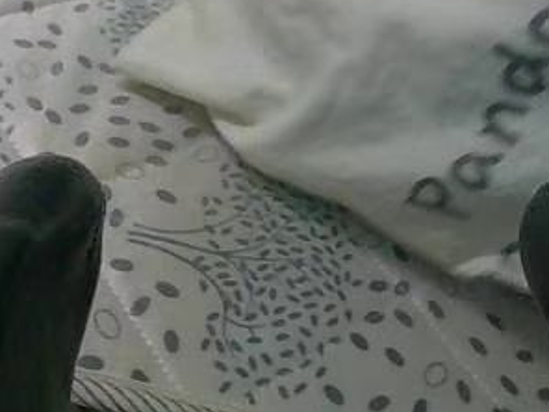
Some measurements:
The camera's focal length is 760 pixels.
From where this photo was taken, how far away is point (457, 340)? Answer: about 309 mm
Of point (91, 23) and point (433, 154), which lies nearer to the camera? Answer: point (433, 154)
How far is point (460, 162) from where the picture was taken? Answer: about 281 mm
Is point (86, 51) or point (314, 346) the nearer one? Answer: point (314, 346)
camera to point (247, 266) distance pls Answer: about 301 mm
